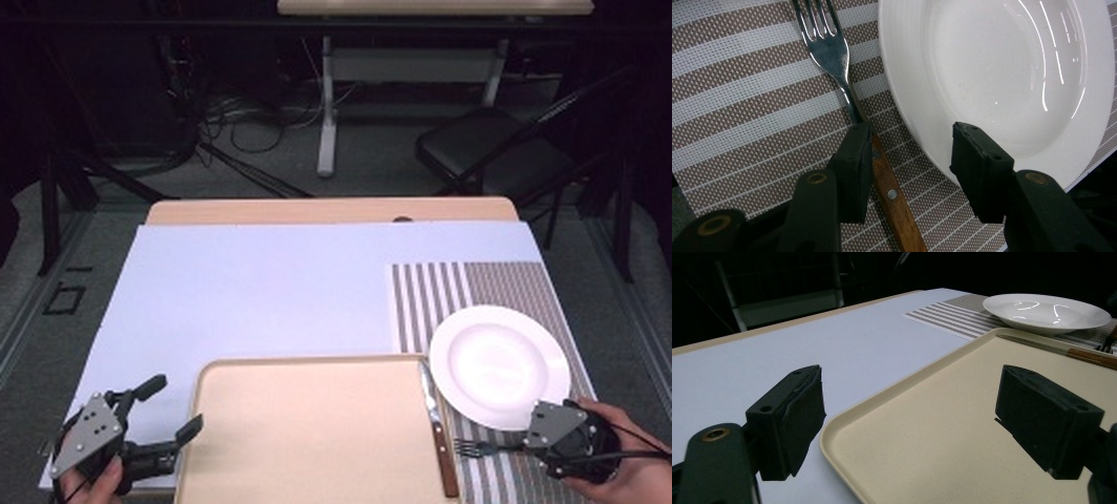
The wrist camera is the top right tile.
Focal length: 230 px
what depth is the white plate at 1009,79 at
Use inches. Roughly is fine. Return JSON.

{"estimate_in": 7}

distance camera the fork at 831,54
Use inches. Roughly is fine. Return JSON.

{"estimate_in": 5}

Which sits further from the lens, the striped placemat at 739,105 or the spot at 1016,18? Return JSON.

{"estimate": "spot at 1016,18"}

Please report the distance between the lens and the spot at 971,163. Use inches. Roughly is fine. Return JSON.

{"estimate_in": 3}

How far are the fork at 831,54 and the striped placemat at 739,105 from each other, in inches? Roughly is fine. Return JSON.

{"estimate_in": 2}

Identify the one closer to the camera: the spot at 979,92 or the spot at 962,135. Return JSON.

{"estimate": "spot at 962,135"}

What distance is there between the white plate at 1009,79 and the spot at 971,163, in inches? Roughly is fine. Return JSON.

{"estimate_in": 5}

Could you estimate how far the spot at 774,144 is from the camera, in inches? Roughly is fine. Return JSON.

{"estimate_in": 5}

